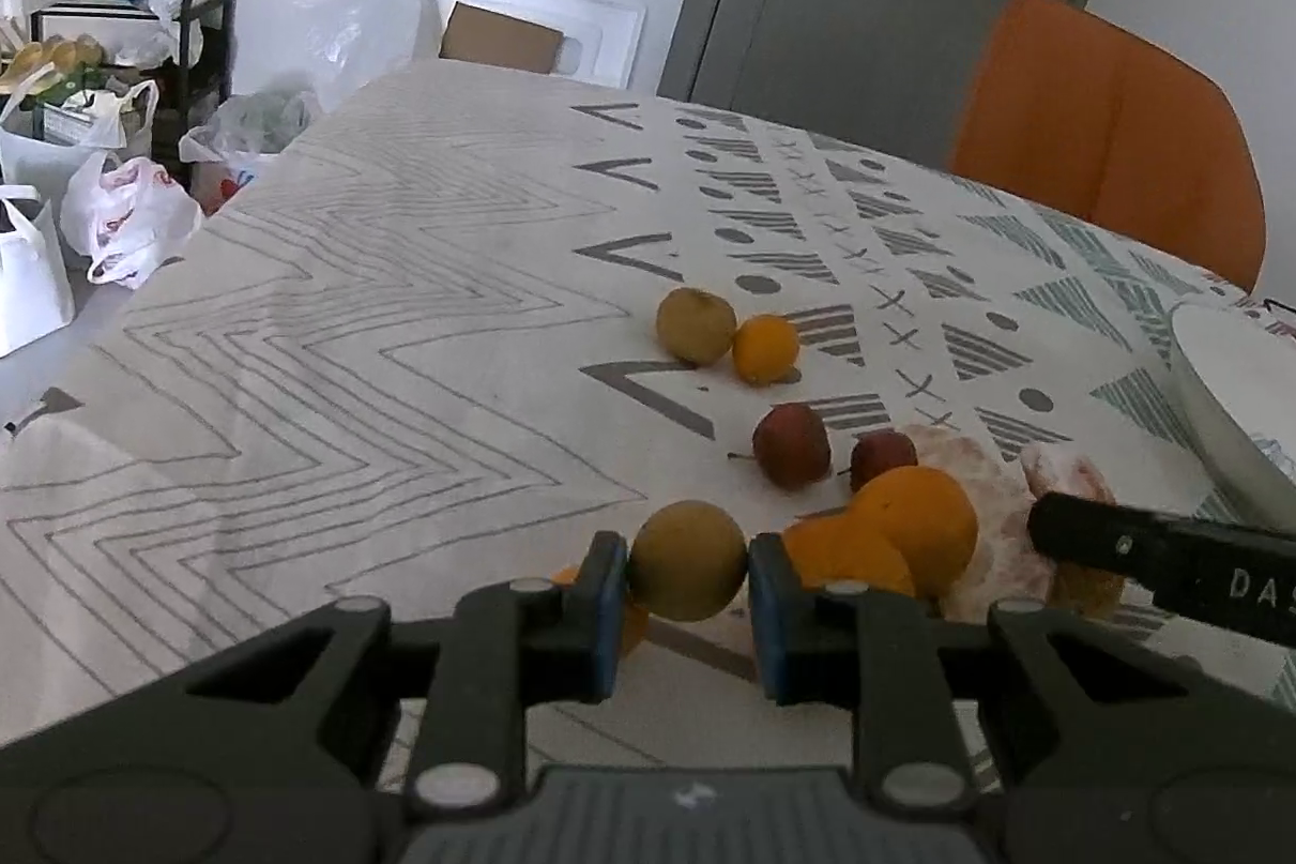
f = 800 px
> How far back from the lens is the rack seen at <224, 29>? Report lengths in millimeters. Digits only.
1455
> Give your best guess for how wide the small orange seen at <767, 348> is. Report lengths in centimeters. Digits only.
2.4
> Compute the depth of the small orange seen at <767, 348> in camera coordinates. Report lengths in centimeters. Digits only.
27.9
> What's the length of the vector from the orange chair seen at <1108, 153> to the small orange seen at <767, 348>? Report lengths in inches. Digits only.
29.7
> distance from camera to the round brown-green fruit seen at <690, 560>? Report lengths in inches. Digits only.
5.7
